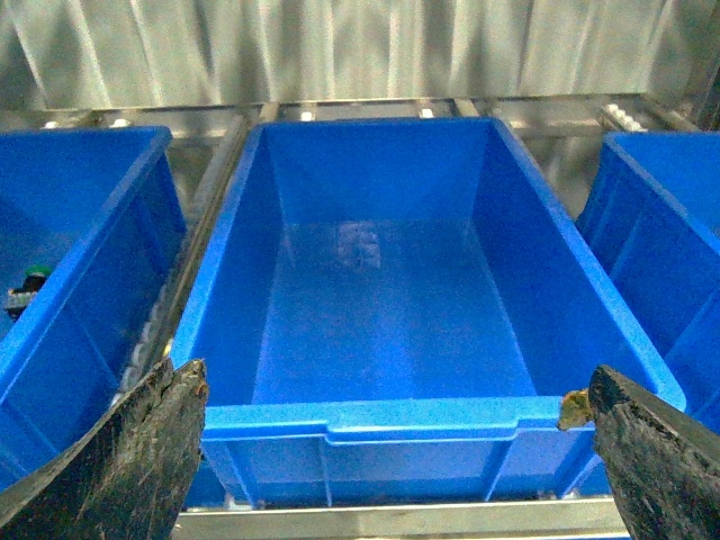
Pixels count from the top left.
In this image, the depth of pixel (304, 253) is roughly 0.72 m.
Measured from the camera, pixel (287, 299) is 0.64 m away.
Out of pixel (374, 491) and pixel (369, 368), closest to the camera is pixel (374, 491).
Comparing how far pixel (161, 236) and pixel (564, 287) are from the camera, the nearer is pixel (564, 287).
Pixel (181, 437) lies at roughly 0.09 m from the camera.
